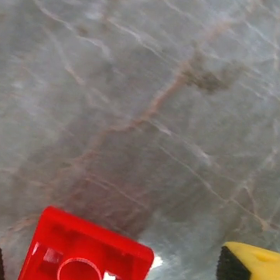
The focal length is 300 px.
Is the upturned red brick at (79, 276) less than 3.1 centimetres from where the fingers end?
Answer:
yes
